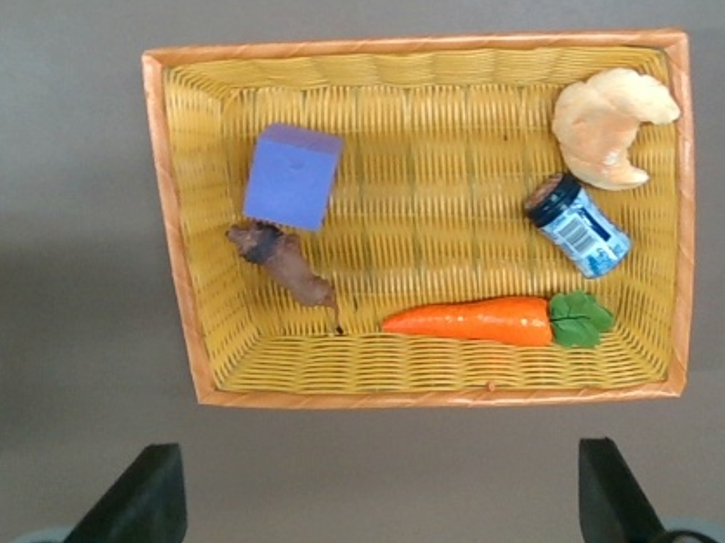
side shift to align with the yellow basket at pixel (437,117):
0.022 m to the right.
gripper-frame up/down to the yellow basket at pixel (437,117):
0.087 m up.
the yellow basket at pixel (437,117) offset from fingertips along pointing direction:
0.396 m.
